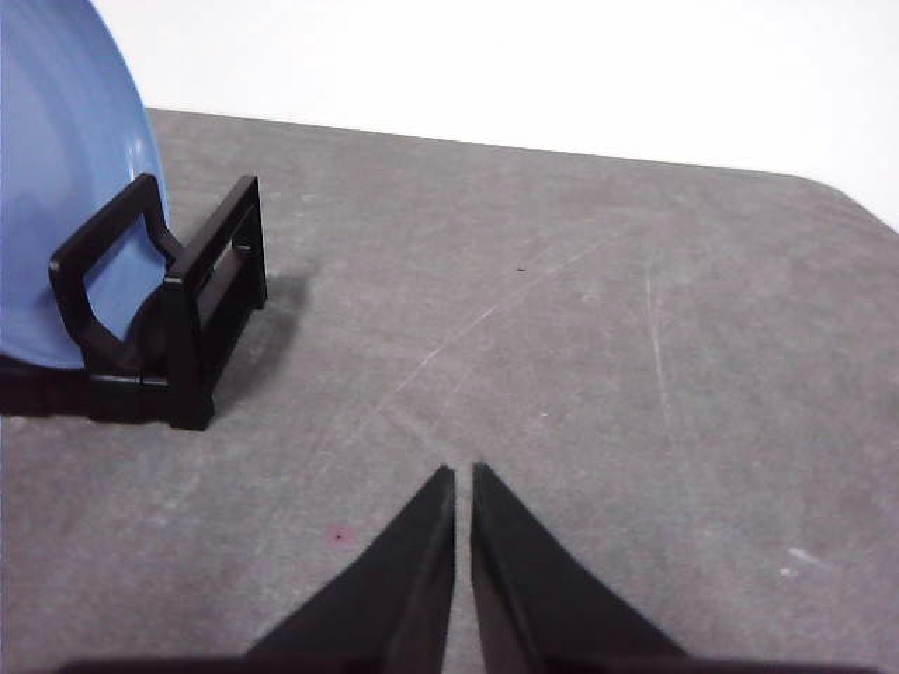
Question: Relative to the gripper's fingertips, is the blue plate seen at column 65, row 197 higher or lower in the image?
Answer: higher

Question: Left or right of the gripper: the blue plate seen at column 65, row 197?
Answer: left

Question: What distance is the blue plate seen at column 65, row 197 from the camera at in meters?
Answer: roughly 0.324 m

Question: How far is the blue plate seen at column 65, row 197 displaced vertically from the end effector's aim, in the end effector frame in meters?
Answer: up: 0.020 m

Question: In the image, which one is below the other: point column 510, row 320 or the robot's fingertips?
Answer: the robot's fingertips

